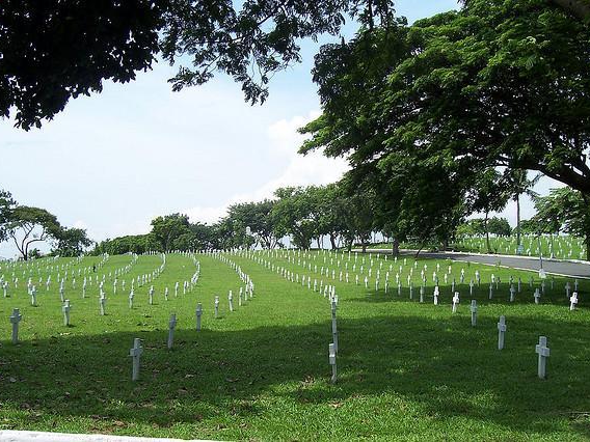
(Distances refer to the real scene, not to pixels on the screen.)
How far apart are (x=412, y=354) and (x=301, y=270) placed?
1249 inches

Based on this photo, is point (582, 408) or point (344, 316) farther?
point (344, 316)

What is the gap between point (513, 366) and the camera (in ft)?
32.9

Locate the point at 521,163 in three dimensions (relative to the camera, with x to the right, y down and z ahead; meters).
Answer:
(6.96, -1.77, 17.57)

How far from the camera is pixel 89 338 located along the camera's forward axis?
1355 cm

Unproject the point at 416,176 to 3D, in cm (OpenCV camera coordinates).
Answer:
(420, -153, 1993)

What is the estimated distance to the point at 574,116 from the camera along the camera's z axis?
55.9 feet

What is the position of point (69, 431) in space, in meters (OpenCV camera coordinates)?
(-2.55, 2.38, 6.53)

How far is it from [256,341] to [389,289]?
1529cm

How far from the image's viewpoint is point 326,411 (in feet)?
24.6

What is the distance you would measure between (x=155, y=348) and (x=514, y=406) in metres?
7.60

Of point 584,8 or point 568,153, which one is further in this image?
point 568,153

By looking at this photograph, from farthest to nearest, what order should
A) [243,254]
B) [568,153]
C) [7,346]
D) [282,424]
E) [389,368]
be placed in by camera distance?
1. [243,254]
2. [568,153]
3. [7,346]
4. [389,368]
5. [282,424]

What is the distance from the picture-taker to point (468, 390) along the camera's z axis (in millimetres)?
8460

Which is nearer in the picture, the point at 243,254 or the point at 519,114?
the point at 519,114

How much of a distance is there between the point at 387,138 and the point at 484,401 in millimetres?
13696

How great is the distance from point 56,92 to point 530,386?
30.0 feet

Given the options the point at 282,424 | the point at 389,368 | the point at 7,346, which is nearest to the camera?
the point at 282,424

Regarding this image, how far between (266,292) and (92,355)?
56.6 feet

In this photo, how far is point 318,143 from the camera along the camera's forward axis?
23255mm

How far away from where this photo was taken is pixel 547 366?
32.6 feet

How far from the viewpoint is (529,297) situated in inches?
852

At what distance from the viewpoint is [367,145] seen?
20.8 metres
